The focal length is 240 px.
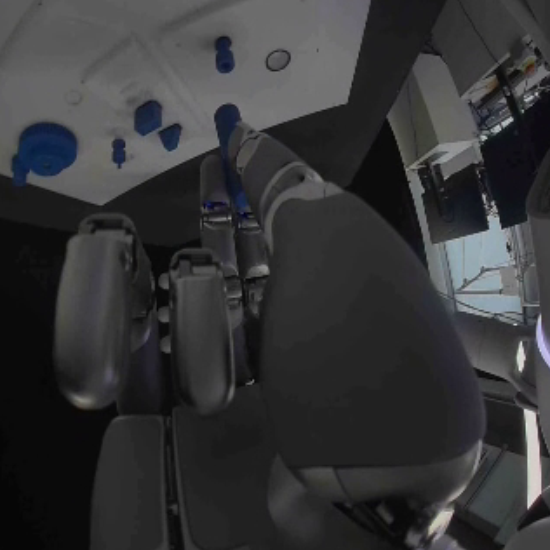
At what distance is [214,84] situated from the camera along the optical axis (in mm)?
171

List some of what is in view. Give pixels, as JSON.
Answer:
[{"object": "blue peg", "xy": [227, 122]}]

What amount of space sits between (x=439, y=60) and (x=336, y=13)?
1.675 meters

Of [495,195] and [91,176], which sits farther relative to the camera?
[495,195]

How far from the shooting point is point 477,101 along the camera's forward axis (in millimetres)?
714

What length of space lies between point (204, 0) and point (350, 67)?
15.8 centimetres

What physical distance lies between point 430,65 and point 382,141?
57.5 cm

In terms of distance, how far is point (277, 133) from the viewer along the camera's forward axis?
0.937 feet

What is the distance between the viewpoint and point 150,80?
0.144 m

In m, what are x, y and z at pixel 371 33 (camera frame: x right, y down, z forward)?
(0.087, -0.175, 0.154)

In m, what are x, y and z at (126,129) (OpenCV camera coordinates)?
(-0.147, -0.108, 0.183)

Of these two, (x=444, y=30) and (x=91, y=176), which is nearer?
(x=91, y=176)

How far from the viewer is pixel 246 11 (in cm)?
11.4

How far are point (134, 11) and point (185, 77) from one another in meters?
0.064

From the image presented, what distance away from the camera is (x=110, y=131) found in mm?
175

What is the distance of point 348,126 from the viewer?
1.039 ft

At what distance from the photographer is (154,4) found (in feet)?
0.305

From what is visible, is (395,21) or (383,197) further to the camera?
(383,197)
